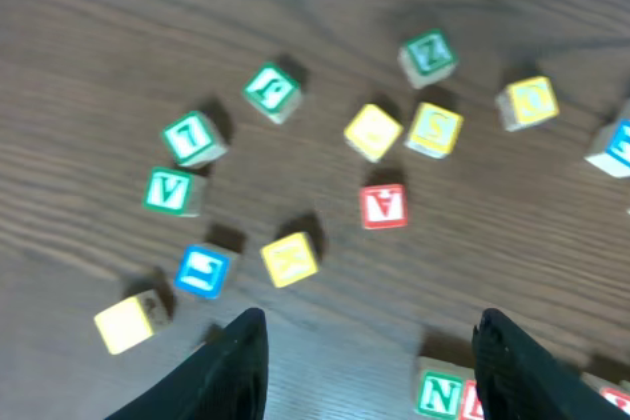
Scanning the picture left to right like English text, which would you reach first, the yellow-edged cube at column 434, row 132 or the green block at column 272, row 91? Answer: the green block
Pulling a blind down over this picture from the top, which disappears first: the green block at column 272, row 91 or the yellow-topped cube at column 289, row 254? Answer: the green block
A point one quarter of the way from the yellow-edged cube at column 434, row 132 toward the yellow-topped cube at column 289, row 254 lies on which side of the yellow-edged cube at column 434, row 132, right or left? Answer: left
Which of the green block at column 272, row 91 or the yellow-topped cube at column 289, row 254 sits with a smaller gap to the image's lower border? Answer: the yellow-topped cube
